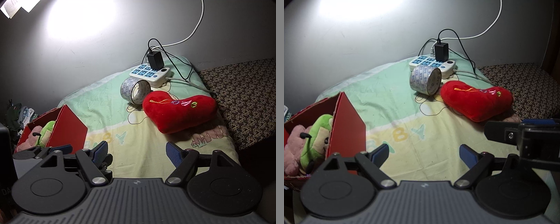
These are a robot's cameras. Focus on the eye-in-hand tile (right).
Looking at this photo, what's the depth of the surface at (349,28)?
roughly 35.8 centimetres

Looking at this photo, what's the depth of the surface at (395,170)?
roughly 24.4 centimetres

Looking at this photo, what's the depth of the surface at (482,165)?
roughly 7.7 centimetres

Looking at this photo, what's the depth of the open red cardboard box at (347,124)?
roughly 22.8 centimetres

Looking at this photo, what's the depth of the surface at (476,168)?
roughly 7.3 centimetres

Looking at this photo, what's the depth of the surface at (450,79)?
roughly 41.3 centimetres

